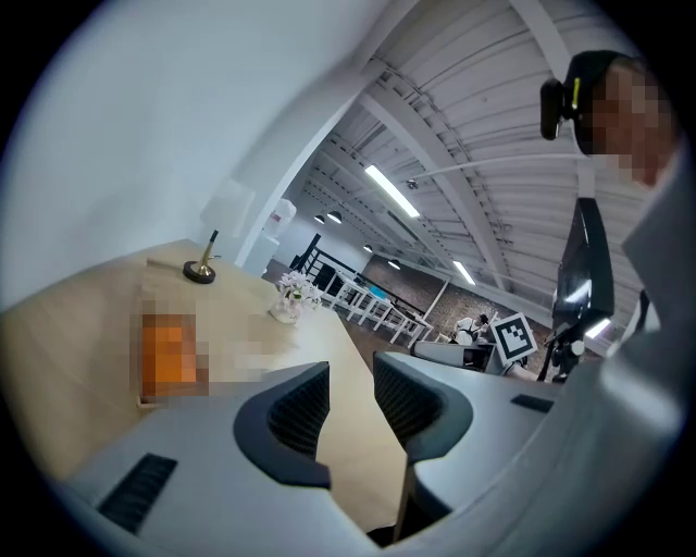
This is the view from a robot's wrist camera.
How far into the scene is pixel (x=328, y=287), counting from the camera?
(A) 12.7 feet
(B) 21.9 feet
(A) 12.7 feet
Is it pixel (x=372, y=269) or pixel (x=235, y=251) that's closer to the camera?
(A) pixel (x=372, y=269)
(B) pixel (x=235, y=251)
(B) pixel (x=235, y=251)
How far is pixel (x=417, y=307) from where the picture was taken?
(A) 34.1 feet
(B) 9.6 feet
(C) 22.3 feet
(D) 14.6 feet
(D) 14.6 feet
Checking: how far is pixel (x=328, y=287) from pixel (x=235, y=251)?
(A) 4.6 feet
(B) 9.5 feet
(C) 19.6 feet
(B) 9.5 feet
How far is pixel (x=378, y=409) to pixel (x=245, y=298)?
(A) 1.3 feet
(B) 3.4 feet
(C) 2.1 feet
(C) 2.1 feet
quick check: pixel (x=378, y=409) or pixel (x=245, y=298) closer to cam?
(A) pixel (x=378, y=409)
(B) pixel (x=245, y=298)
(A) pixel (x=378, y=409)
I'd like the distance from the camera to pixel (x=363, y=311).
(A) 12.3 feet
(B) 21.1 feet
(A) 12.3 feet
